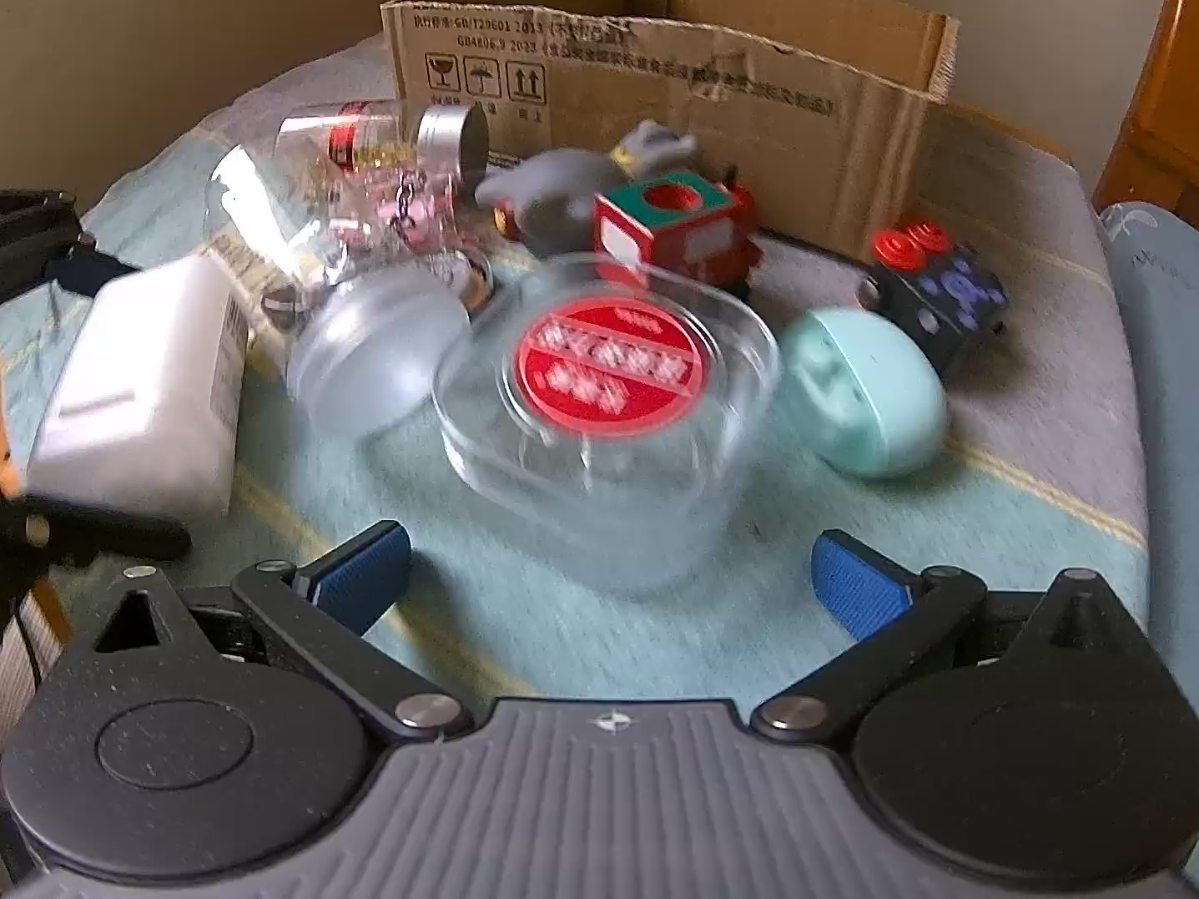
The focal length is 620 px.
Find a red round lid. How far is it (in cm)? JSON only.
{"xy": [609, 373], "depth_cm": 14.2}
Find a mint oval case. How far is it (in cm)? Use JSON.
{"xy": [864, 389], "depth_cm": 16.5}
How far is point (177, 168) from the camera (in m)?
0.303
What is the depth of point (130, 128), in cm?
43.8
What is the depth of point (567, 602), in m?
0.145
